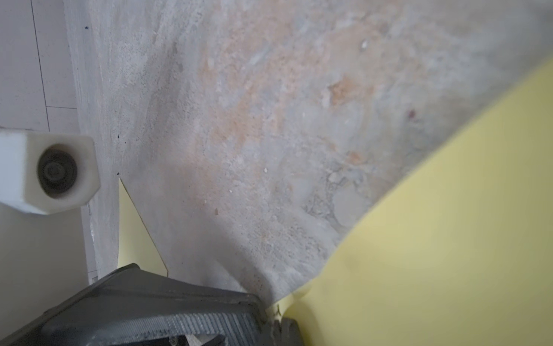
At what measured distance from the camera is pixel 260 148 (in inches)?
4.17

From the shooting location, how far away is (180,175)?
167mm

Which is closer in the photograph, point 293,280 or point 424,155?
point 424,155

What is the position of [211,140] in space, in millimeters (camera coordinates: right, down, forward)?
(-34, -15, 134)

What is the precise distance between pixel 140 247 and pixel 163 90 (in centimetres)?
16.0

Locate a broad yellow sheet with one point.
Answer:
[475,240]

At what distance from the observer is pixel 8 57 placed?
0.488 m

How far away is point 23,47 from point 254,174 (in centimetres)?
65.6

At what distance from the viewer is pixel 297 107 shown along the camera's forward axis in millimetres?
89

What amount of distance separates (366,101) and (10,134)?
13.2 centimetres

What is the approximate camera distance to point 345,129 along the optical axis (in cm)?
7.6

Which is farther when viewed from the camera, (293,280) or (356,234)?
(293,280)

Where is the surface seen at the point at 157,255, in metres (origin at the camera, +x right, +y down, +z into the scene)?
(-0.103, 0.067, 0.216)

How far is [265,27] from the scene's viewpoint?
3.87 inches

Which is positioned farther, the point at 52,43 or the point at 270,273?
the point at 52,43

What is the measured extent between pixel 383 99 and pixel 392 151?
1.3 cm

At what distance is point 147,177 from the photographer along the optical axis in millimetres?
216

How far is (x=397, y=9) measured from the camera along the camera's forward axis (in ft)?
0.209
